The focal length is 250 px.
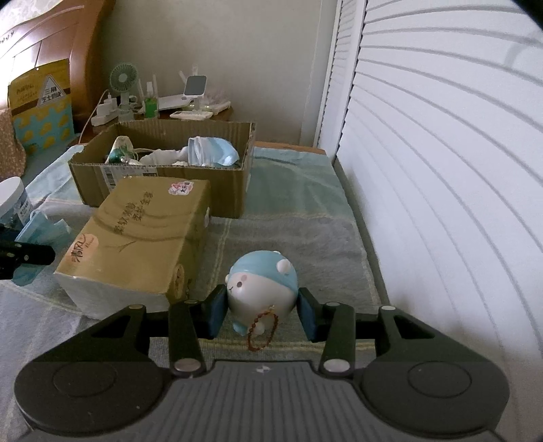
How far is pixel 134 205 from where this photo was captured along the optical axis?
191mm

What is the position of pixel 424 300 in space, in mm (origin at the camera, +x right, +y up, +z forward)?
(127, -53, 166)

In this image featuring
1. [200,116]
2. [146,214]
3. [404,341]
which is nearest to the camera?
[404,341]

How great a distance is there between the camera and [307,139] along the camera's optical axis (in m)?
0.95

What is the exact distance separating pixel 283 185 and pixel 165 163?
0.525 ft

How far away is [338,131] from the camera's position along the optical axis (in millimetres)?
461

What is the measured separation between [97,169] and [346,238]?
293 mm

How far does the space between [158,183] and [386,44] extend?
1.079 ft

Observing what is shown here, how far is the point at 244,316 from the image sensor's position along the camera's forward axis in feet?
0.41

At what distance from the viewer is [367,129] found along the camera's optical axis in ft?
1.06

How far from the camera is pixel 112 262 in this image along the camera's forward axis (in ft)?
0.48

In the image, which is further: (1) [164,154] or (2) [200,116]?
(2) [200,116]

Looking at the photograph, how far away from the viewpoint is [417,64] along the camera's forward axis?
17.5cm

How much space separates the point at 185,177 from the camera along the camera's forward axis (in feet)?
0.80

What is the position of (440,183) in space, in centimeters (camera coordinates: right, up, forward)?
(13.8, 3.9, 16.0)

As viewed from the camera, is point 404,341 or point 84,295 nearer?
point 404,341

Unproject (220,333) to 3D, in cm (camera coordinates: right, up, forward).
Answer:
(-3.3, -7.5, 18.0)

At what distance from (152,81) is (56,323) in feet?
3.21

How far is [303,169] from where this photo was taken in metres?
0.38

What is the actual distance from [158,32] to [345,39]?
2.245ft

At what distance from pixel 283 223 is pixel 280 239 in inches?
1.09

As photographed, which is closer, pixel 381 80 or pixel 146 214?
pixel 146 214

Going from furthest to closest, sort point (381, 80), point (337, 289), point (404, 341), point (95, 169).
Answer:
point (381, 80) > point (95, 169) > point (337, 289) > point (404, 341)
